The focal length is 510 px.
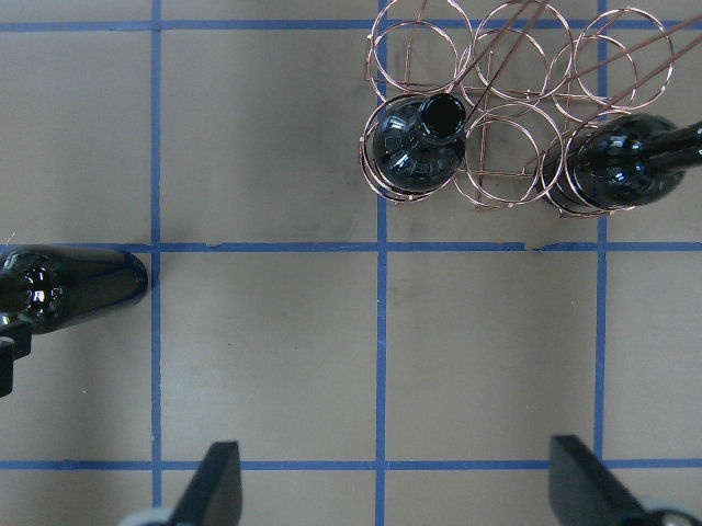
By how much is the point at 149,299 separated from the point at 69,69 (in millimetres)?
263

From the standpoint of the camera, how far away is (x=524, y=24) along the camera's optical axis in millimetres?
546

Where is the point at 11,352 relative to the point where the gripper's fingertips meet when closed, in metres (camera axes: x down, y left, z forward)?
(-0.008, 0.205, 0.123)

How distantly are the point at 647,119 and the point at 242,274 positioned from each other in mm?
400

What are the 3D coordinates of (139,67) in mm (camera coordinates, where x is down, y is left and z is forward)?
(-207, 234, 544)

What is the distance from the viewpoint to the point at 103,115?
0.545 meters

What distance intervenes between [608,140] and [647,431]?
0.350m

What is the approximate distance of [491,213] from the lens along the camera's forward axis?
549 mm

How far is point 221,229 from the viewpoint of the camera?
54.9 centimetres

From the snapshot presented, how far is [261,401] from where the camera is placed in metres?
0.553

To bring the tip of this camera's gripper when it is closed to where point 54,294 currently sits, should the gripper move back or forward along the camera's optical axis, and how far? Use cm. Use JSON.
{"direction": "forward", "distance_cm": 22.8}

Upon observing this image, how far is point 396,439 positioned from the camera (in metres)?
0.554

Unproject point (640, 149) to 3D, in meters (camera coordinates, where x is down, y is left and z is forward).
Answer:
(-0.079, -0.203, 0.363)

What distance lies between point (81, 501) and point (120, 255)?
28.1 centimetres

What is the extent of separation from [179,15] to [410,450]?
1.750 ft

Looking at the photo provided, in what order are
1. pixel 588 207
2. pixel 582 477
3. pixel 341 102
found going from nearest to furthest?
pixel 582 477, pixel 588 207, pixel 341 102

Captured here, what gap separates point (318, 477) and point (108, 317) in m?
0.289

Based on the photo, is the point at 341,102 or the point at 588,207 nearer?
the point at 588,207

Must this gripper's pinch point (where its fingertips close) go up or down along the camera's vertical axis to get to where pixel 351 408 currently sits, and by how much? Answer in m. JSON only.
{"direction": "down", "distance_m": 0.102}

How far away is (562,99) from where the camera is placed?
545 mm

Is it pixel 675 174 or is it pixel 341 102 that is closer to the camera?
pixel 675 174

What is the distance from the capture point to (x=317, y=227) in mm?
548

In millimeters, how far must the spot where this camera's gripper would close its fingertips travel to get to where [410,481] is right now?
438

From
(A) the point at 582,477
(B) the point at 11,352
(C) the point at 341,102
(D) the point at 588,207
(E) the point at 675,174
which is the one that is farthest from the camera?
(C) the point at 341,102

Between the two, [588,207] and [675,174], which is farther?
[588,207]

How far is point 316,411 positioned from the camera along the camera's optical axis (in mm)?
554

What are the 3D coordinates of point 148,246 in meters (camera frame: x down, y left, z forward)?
(-0.015, 0.226, 0.549)
